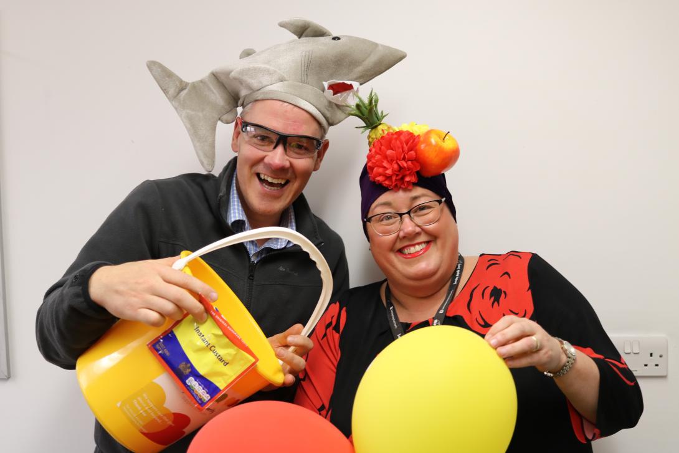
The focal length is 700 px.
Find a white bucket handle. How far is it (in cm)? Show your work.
Pixel: (283, 235)
Edges: (213, 242), (332, 284)
Size in the image = sqrt((332 - 213)**2 + (284 - 242)**2) = 126 px
Actual size ~ 18.4 cm
Distance from the camera = focal length * actual size / size in the image = 700 * 18.4 / 126 = 102.2 cm
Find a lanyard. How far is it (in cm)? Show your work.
Pixel: (438, 313)
Edges: (389, 324), (464, 266)
Size in the image = sqrt((464 - 389)**2 + (324 - 266)**2) = 95 px
Actual size ~ 16.1 cm
Distance from the camera = focal length * actual size / size in the image = 700 * 16.1 / 95 = 118.6 cm
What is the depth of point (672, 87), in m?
1.363
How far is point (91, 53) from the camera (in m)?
1.454
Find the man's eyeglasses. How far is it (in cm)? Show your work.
Pixel: (277, 138)
Edges: (240, 130), (318, 150)
Size in the image = sqrt((318 - 240)**2 + (150 - 130)**2) = 81 px
Actual size ~ 14.1 cm
Distance from the camera = focal length * actual size / size in the image = 700 * 14.1 / 81 = 121.9 cm
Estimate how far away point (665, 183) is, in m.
1.365
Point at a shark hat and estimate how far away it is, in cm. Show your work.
Pixel: (277, 78)
Edges: (175, 108), (403, 52)
Size in the image = sqrt((403 - 175)**2 + (108 - 52)**2) = 235 px
Actual size ~ 42.5 cm
Distance from the camera = focal length * actual size / size in the image = 700 * 42.5 / 235 = 126.6 cm
